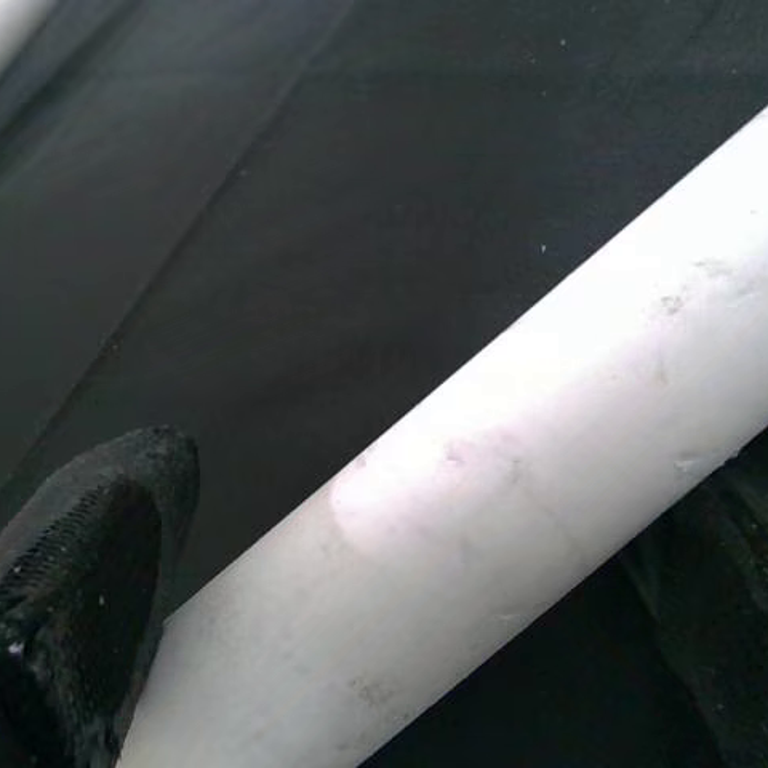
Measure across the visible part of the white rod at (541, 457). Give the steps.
Physical size ≈ 2.8 cm
Edges: (464, 366), (617, 547)
Size in the image = √((617 − 464)² + (547 − 366)²) = 237 px
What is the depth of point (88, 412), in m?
0.18
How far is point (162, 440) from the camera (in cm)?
9.2
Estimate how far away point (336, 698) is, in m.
0.07
